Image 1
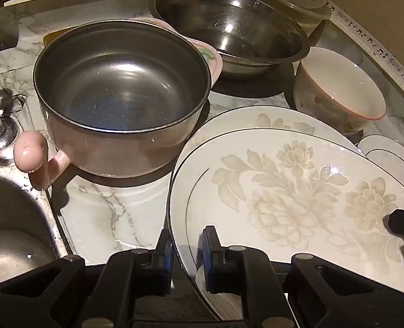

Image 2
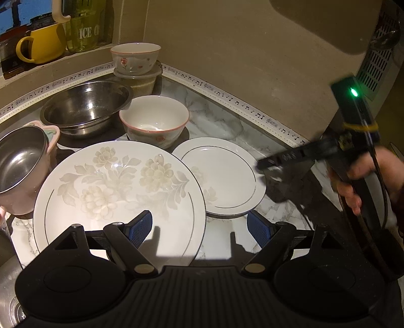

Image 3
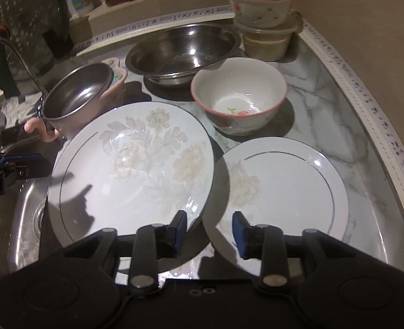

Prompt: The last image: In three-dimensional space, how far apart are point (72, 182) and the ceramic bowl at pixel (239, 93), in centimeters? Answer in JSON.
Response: {"answer_cm": 26.3}

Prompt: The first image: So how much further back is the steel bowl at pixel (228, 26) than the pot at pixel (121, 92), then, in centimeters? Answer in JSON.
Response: {"answer_cm": 15.0}

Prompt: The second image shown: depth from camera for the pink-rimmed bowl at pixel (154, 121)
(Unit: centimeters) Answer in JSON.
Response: {"answer_cm": 35.3}

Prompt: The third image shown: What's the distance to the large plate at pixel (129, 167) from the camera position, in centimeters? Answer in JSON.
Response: {"answer_cm": 27.0}

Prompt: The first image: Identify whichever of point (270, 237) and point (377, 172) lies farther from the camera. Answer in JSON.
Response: {"answer": "point (377, 172)"}

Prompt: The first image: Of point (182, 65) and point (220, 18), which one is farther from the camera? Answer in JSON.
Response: {"answer": "point (220, 18)"}

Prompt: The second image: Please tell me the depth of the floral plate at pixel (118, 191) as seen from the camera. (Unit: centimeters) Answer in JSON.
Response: {"answer_cm": 23.4}

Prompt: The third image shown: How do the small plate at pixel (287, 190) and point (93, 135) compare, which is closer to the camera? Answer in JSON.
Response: {"answer": "small plate at pixel (287, 190)"}

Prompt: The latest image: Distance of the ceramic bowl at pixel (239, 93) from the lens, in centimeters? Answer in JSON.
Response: {"answer_cm": 31.6}

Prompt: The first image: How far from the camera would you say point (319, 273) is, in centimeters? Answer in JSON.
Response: {"answer_cm": 8.7}

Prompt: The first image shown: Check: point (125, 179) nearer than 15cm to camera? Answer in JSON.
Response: {"answer": false}

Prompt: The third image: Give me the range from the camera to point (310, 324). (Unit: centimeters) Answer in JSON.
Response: {"answer_cm": 3.7}

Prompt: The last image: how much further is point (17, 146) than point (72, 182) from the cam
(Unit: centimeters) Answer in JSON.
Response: {"answer_cm": 14.6}

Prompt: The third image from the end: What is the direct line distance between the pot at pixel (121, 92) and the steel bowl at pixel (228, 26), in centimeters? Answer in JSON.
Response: {"answer_cm": 22.4}

